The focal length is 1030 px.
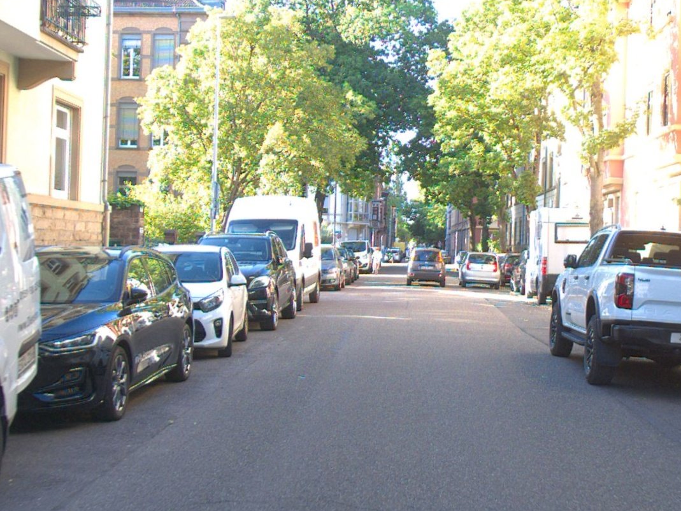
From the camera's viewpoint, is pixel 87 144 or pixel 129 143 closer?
pixel 87 144

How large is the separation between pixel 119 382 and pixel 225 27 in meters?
33.0

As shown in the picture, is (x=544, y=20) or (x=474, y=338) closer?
(x=474, y=338)

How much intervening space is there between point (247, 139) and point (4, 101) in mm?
22621

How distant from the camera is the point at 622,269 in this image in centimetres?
1110

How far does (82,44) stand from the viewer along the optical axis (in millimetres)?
21682

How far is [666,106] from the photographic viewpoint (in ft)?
101

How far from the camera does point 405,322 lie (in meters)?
20.5

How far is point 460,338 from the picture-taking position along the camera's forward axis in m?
17.4

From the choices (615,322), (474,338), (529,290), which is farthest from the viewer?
(529,290)

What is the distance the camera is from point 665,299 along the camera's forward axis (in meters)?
10.9

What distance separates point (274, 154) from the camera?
39.7 meters

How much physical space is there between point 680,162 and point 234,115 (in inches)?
741

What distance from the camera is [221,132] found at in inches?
1590

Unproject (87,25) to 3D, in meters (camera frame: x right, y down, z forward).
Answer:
(-5.23, -4.56, 21.95)

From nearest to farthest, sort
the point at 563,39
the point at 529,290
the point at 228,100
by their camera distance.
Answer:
the point at 563,39 → the point at 529,290 → the point at 228,100

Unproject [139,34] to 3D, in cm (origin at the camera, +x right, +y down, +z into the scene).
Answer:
(-1283, -1352, 6750)

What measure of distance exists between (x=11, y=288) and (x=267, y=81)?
112 ft

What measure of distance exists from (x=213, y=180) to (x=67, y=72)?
2383 centimetres

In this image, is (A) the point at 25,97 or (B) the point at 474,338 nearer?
(B) the point at 474,338

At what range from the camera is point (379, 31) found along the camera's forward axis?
70791 millimetres

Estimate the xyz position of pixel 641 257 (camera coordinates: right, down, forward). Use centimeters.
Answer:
(376, 2, 1260)

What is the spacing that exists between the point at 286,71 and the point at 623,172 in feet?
48.4
